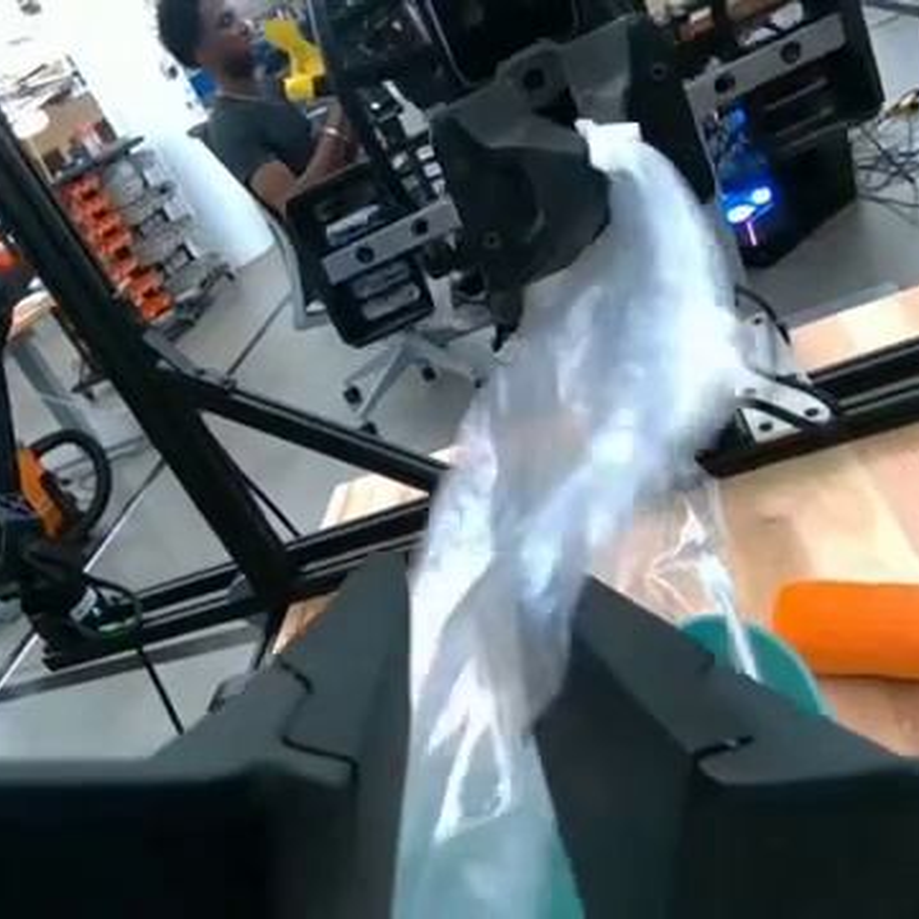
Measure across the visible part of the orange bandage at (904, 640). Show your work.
Physical size ≈ 4.5 cm
Opposite edges: (902, 680), (907, 583)
Size in the image = √((907 − 902)² + (680 − 583)²) = 97 px
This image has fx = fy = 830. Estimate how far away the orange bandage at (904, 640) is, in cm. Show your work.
Distance = focal length × physical size ÷ size in the image = 830 × 4.5 ÷ 97 = 38.5 cm
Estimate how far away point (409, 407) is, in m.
2.925
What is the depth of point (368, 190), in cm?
27.3
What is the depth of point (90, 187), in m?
4.616
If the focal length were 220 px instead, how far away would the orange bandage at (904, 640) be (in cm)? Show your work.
Distance = focal length × physical size ÷ size in the image = 220 × 4.5 ÷ 97 = 10.2 cm
